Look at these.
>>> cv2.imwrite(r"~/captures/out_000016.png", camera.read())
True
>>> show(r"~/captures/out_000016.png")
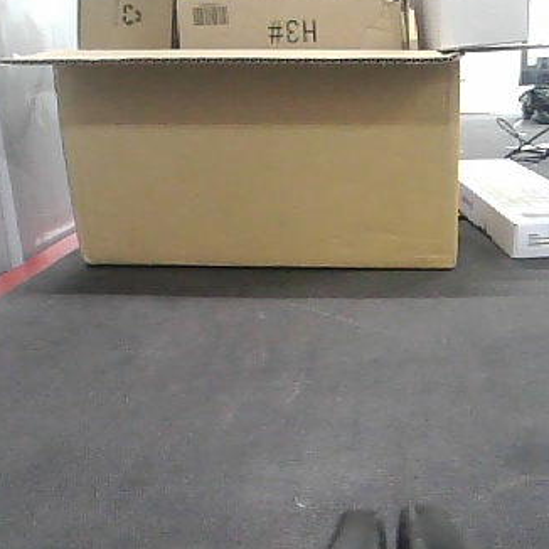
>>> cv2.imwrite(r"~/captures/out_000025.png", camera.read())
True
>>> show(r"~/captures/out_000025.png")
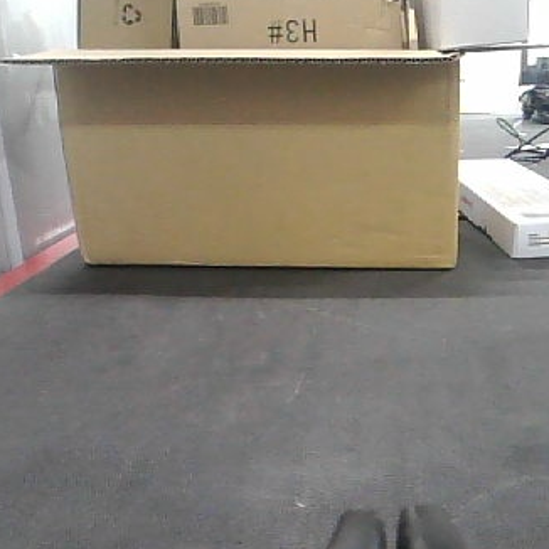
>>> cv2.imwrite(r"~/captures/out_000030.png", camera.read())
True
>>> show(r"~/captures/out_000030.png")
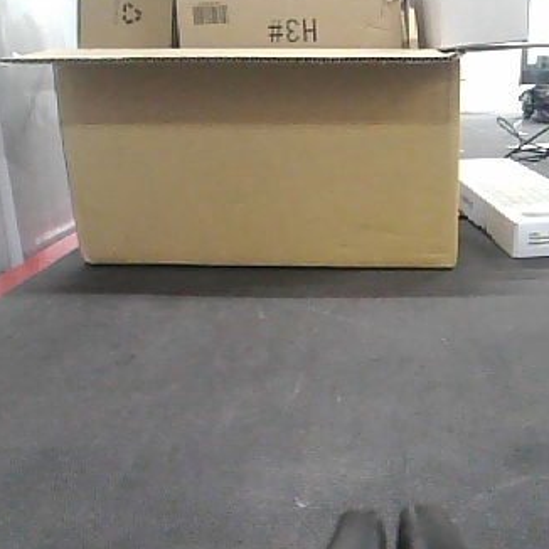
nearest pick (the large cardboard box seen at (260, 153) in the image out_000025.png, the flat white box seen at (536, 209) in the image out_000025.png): the large cardboard box
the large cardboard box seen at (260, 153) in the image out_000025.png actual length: 17.2 inches
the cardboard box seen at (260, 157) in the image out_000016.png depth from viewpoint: 36.4 inches
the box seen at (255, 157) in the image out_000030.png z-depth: 36.4 inches
